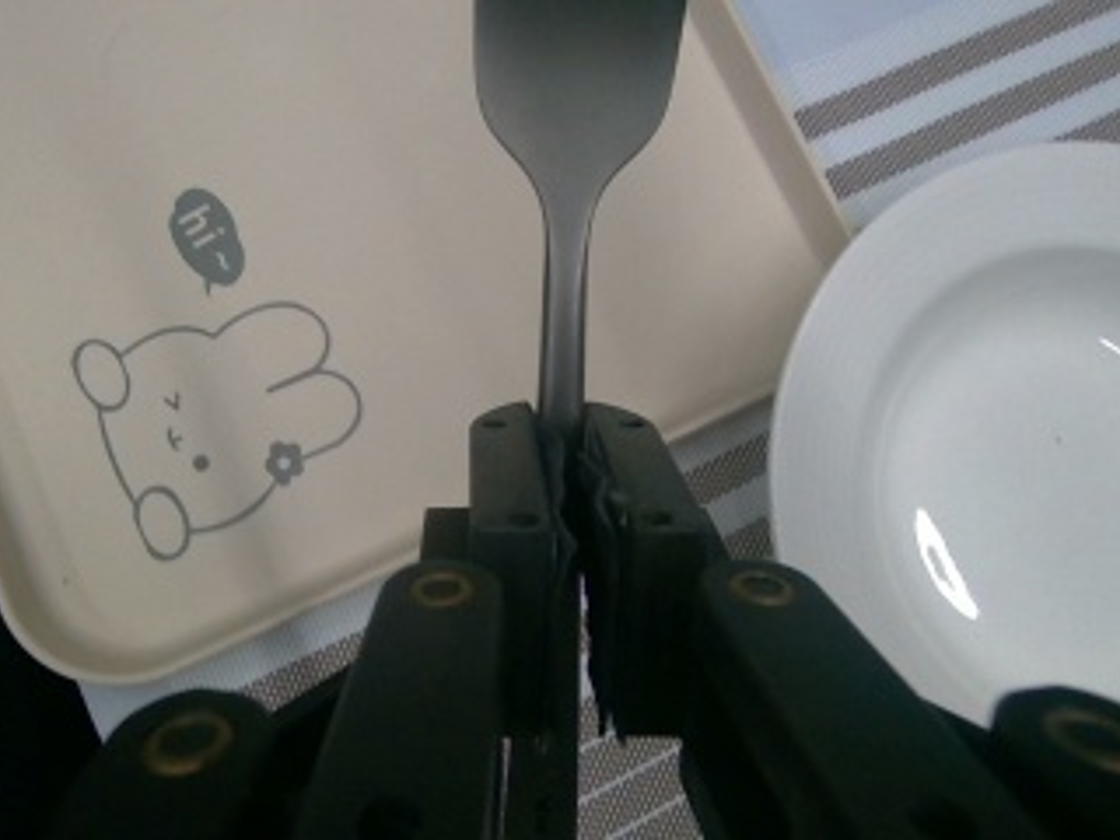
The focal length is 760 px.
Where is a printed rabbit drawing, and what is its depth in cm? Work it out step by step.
Pixel: (218, 421)
Edge pixels: (111, 457), (328, 368)
Apparent size = √((328 - 111)² + (457 - 368)²) = 235 px
Physical size ≈ 6.7 cm
Distance = focal length · physical size / apparent size = 760 · 6.7 / 235 = 21.7 cm
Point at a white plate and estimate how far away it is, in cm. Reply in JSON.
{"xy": [1048, 435], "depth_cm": 24.1}
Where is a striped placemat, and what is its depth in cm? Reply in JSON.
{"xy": [974, 106], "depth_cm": 26.6}
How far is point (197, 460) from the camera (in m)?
0.22
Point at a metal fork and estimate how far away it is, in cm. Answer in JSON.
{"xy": [568, 194], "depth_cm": 9.4}
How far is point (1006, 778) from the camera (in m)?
0.06
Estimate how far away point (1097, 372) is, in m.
0.24
